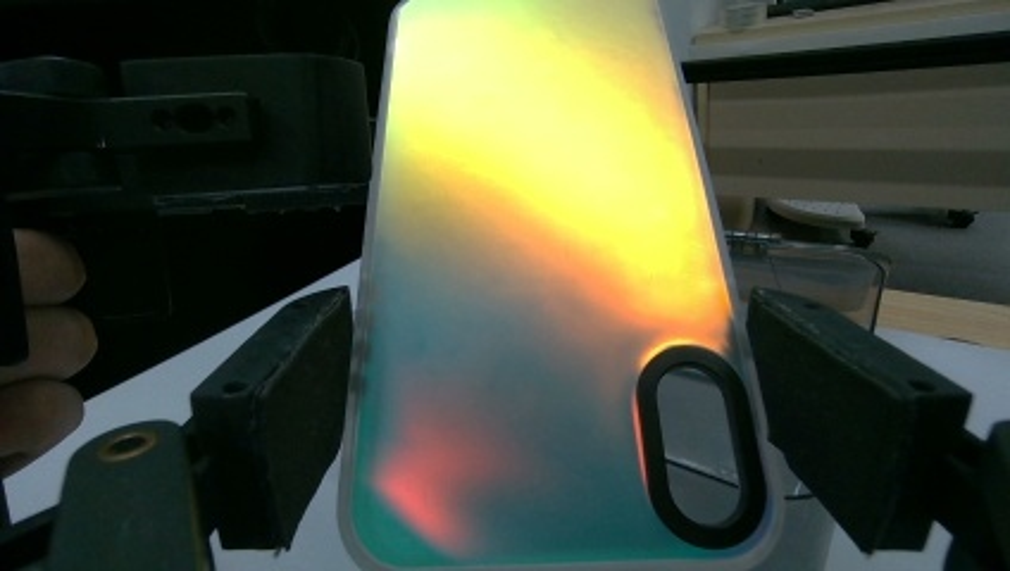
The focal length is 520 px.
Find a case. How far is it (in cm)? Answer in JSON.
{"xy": [544, 303], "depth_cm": 9.7}
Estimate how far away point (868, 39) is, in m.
1.026
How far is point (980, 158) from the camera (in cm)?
105.4
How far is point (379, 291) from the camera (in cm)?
9.8
